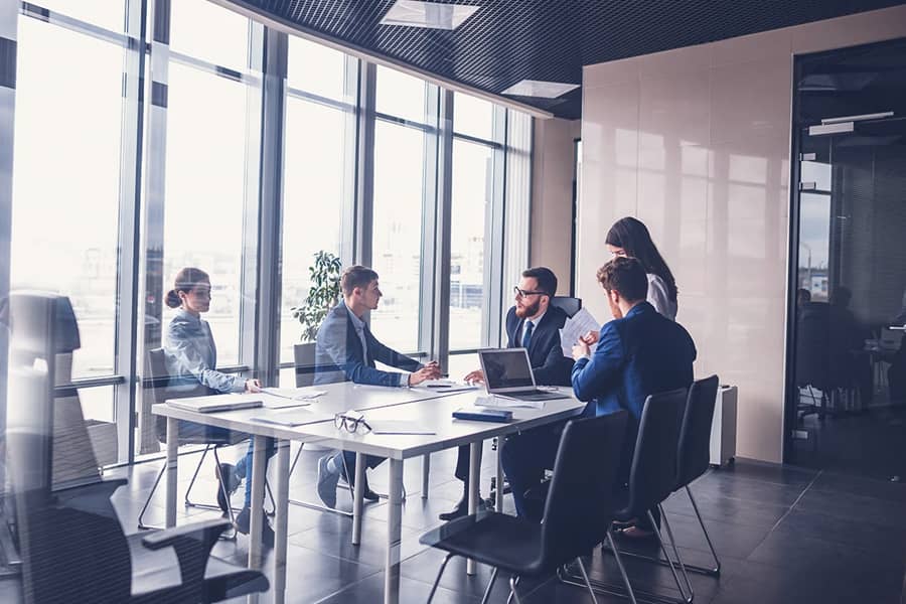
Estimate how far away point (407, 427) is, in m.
2.73
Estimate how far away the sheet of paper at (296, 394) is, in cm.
345.1
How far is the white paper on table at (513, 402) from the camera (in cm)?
341.0
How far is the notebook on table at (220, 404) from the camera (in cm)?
303.8
